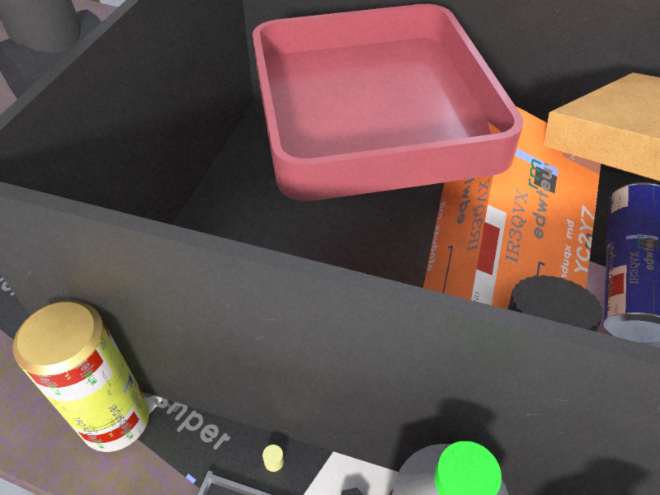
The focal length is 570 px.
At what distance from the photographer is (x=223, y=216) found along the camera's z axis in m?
0.592

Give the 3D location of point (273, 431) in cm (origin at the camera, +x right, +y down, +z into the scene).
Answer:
(-4.4, 14.4, 44.8)

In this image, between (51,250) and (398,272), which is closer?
(51,250)

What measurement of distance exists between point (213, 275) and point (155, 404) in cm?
21.4

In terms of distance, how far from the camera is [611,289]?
1.567 feet

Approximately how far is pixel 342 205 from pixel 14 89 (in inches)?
12.40

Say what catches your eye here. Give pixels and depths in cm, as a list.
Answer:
- can [634,263]: 47.2 cm
- tray [379,102]: 46.3 cm
- cap [273,458]: 42.2 cm

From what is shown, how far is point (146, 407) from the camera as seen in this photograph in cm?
44.7

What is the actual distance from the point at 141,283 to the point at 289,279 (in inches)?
4.01

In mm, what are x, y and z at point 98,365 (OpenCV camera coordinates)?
(-145, 74, 359)

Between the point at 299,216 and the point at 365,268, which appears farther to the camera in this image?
the point at 299,216

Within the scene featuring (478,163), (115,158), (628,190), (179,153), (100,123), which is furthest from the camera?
(179,153)

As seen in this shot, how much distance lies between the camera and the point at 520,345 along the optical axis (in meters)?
0.264

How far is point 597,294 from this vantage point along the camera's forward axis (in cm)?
52.2

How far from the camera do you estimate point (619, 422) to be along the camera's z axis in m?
0.288

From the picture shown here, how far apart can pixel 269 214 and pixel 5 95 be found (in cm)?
40.6

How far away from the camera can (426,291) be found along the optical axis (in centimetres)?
26.8

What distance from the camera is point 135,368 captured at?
43.5 centimetres
